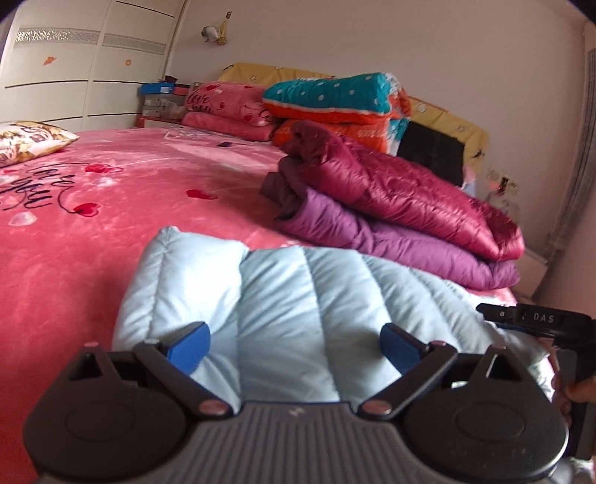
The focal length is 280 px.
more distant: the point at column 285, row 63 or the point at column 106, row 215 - The point at column 285, row 63.
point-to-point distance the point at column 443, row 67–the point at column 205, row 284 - 1934 mm.
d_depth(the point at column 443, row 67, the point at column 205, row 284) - 1102 mm.
